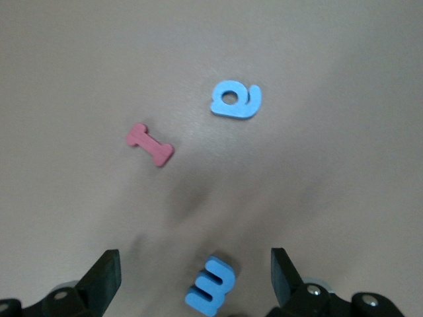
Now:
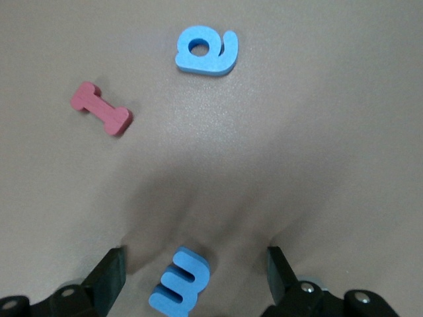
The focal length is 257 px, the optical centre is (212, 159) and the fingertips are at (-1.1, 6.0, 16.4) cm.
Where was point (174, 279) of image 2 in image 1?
[205, 282]
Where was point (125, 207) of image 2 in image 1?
[166, 223]
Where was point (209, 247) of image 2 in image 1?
[234, 256]
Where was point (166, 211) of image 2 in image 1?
[200, 226]
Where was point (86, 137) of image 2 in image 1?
[135, 166]
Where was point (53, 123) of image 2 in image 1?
[109, 155]
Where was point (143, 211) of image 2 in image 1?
[181, 226]
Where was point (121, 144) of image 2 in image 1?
[164, 172]
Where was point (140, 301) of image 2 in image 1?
[176, 300]
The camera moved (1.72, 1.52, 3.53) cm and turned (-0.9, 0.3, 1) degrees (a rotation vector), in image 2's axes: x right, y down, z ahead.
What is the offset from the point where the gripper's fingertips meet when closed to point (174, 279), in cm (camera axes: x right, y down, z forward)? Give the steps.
Match in image 1: (205, 282)
Lens distortion: small
Corrected for the turn = (205, 282) rotated by (0.9, -0.3, -1) degrees = (206, 277)
Disparity in x = 206 - 174 = 32 px
Pixels from centre = 206 - 212 = -6 px
Depth = (focal length * move right - pixels from centre * move ahead) / disparity = (257 * 1.72 - (-6) * 3.53) / 32 = (442.04 - (-21.18)) / 32 = 463.22 / 32 = 14.5 cm
Right of the camera = (x - centre x) * depth / focal length = (174 - 212) * 14.5 / 257 = -2.1 cm
Down from the camera = (y - centre y) * depth / focal length = (279 - 159) * 14.5 / 257 = 6.8 cm
Offset = (right, down, depth) - fingertips = (-2.1, 6.8, 14.5) - (-1.1, 6.0, 16.4) = (-1.0, 0.8, -1.9) cm
Would closing now pinch that exact spot? yes
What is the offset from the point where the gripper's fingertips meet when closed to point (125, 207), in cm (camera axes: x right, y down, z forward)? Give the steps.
Match in image 1: (166, 223)
Lens distortion: small
Corrected for the turn = (166, 223) rotated by (0.9, -0.3, -1) degrees = (166, 220)
Disparity in x = 166 - 125 = 41 px
Pixels from centre = 166 - 212 = -46 px
Depth = (focal length * move right - pixels from centre * move ahead) / disparity = (257 * 1.72 - (-46) * 3.53) / 41 = (442.04 - (-162.38)) / 41 = 604.42 / 41 = 14.7 cm
Right of the camera = (x - centre x) * depth / focal length = (125 - 212) * 14.7 / 257 = -5.0 cm
Down from the camera = (y - centre y) * depth / focal length = (207 - 159) * 14.7 / 257 = 2.7 cm
Offset = (right, down, depth) - fingertips = (-5.0, 2.7, 14.7) - (-1.1, 6.0, 16.4) = (-3.9, -3.3, -1.7) cm
Would closing now pinch that exact spot? no
